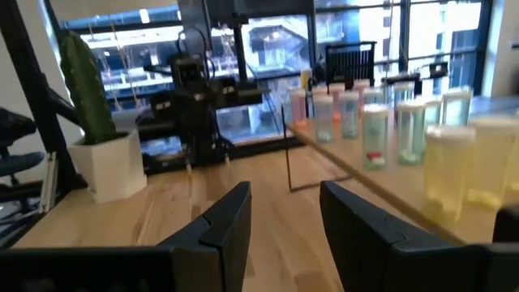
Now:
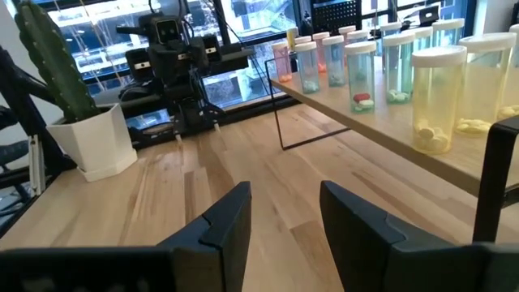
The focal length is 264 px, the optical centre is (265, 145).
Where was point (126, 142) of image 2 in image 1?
[138, 168]
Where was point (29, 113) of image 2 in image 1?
[53, 131]
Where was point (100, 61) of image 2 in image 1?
[120, 82]
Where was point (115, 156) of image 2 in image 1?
[126, 180]
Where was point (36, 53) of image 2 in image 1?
[72, 79]
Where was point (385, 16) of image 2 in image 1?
[396, 65]
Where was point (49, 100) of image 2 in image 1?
[72, 120]
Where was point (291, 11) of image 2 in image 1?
[306, 52]
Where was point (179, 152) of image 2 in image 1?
[188, 183]
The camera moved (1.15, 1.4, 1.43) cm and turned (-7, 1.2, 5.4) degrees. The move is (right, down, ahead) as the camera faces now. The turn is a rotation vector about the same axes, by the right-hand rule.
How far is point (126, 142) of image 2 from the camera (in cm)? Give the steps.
Match in image 1: (138, 168)
Lens distortion: small
Without the rotation = (138, 168) rotated by (7, -1.2, -5.4) degrees = (133, 148)
Parallax in x = 133 - 126 = 7 px, too small to triangulate
Depth by eye ≈ 61.9 cm
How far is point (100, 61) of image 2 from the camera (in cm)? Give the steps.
Match in image 1: (120, 82)
Lens distortion: small
Without the rotation = (120, 82) rotated by (7, -1.2, -5.4) degrees = (100, 61)
Parallax in x = 100 - 100 = 0 px, too small to triangulate
Depth by eye ≈ 327.9 cm
